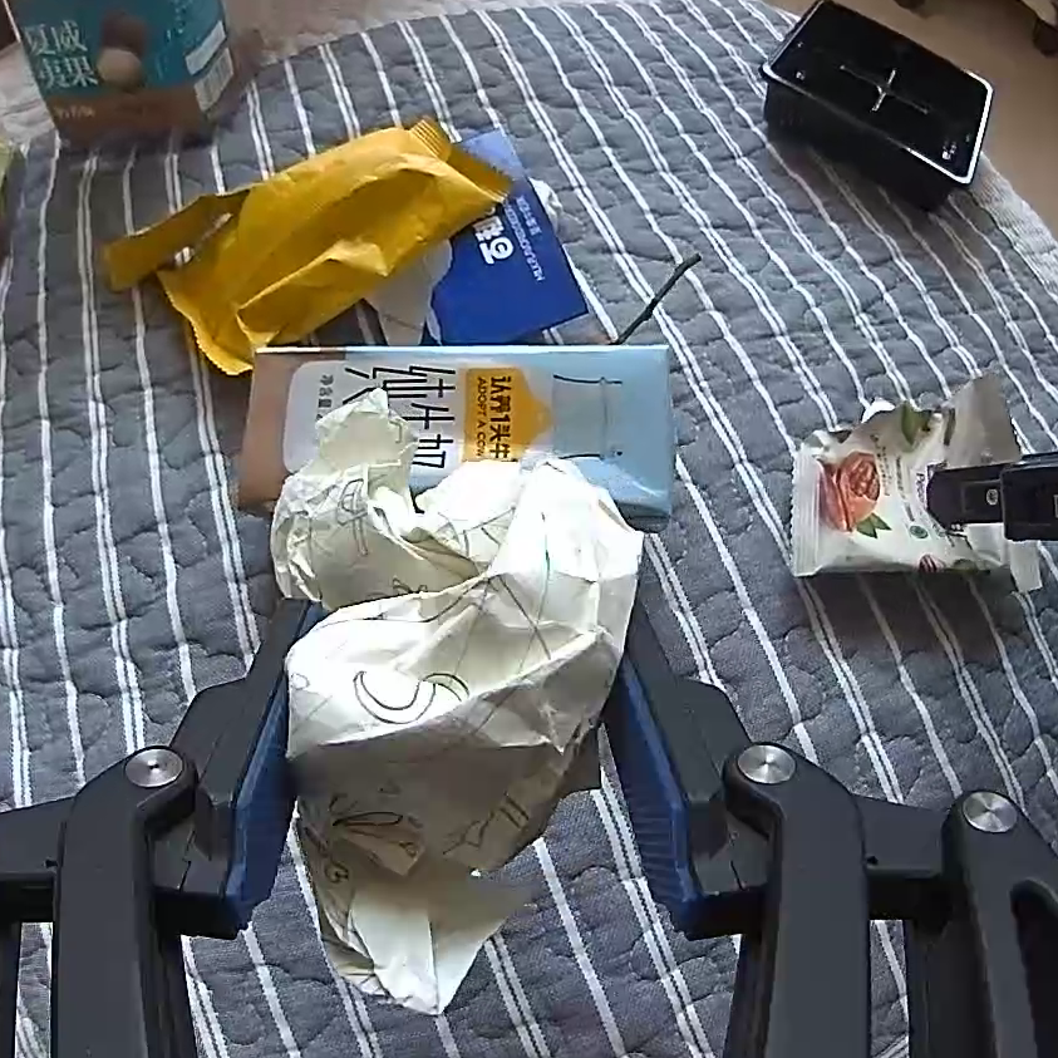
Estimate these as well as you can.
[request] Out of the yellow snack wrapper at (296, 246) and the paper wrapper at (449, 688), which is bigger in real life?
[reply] yellow snack wrapper
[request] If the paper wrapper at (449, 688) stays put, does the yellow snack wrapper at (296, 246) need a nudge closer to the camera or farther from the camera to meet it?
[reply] closer
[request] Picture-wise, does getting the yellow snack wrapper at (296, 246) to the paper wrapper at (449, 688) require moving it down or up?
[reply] down
